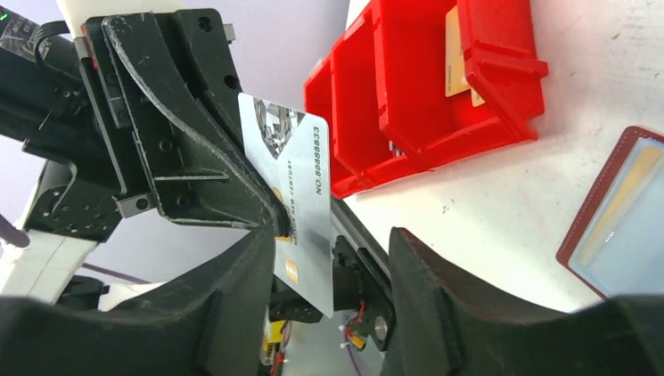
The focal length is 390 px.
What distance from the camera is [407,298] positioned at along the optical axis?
0.106 m

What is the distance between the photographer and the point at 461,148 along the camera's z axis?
323 millimetres

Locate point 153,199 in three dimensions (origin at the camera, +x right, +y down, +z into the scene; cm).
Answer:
(-9.4, 0.6, 20.6)

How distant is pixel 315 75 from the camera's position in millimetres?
544

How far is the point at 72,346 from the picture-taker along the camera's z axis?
0.040 metres

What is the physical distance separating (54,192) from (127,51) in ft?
0.542

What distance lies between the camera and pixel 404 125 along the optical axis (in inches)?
14.12

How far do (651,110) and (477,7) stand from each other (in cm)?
12.6

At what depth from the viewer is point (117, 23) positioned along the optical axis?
171 mm

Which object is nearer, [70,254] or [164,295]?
[164,295]

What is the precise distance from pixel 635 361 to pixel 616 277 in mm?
252

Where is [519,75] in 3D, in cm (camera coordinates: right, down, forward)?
(13.5, -8.1, 27.4)

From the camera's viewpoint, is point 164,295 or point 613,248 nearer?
point 164,295

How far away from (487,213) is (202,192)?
0.835ft

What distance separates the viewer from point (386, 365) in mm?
490

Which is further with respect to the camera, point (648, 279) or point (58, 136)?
point (58, 136)

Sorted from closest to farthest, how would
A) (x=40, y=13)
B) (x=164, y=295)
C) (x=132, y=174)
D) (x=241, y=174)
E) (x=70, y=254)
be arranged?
(x=164, y=295)
(x=241, y=174)
(x=132, y=174)
(x=70, y=254)
(x=40, y=13)

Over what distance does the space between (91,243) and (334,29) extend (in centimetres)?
54.3

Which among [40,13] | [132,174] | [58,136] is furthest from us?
[40,13]

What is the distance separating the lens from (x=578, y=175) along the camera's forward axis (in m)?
0.264

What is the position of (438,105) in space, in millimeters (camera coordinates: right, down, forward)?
(106, -81, 379)

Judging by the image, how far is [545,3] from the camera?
0.288 metres

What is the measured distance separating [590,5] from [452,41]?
0.130 metres
